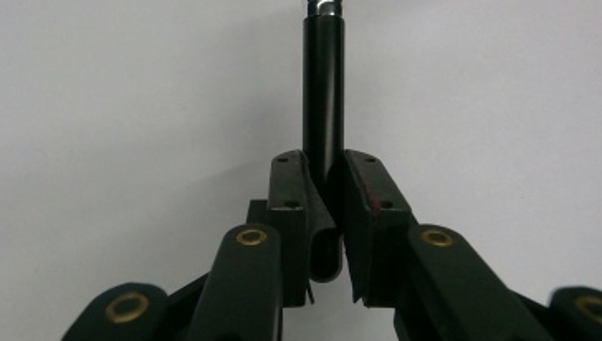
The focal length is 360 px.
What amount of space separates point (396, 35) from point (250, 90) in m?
0.070

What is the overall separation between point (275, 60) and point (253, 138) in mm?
36

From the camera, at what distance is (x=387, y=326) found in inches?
4.83

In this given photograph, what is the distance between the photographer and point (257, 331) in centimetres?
4.7

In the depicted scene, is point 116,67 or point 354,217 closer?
point 354,217

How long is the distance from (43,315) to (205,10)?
0.129 m

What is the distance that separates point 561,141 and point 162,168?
16.2cm

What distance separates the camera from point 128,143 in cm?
13.1

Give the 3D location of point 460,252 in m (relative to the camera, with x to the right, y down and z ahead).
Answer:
(0.028, 0.014, 0.064)

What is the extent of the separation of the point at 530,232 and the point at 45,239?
175 mm

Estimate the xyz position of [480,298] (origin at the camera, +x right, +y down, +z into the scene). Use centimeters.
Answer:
(2.6, 1.9, 5.4)

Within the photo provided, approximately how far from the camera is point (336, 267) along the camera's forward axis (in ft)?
0.309

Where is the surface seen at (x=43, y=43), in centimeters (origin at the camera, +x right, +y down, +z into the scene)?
(-10.3, -5.1, 13.8)

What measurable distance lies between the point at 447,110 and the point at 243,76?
8.5cm

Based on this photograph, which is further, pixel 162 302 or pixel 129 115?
pixel 129 115

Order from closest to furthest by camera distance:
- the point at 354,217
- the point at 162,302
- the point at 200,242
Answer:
the point at 162,302
the point at 354,217
the point at 200,242

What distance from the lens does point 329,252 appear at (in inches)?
3.63

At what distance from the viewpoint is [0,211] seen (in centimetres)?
11.8

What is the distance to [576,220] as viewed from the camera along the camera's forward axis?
0.144 meters

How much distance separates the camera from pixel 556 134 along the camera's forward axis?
15.4cm

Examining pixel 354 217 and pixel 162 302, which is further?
pixel 354 217

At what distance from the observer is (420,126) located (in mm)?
148

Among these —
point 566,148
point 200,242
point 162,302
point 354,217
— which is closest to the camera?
point 162,302
